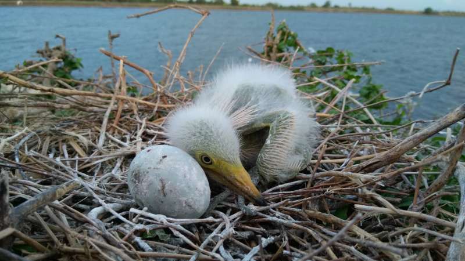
The white egg at <168, 182> is roughly 41 mm across.
The true width of the bird chick is 112 mm.
Between the white egg at <168, 182> and the bird chick, the greater distance from the camera belongs to the bird chick.
